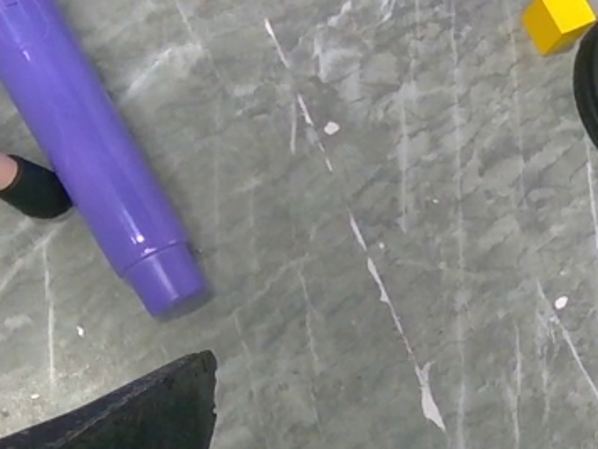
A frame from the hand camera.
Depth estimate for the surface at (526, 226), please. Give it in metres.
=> It's about 0.357 m away.
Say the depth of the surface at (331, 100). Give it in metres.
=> It's roughly 0.360 m from the lens.
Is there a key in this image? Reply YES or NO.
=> NO.
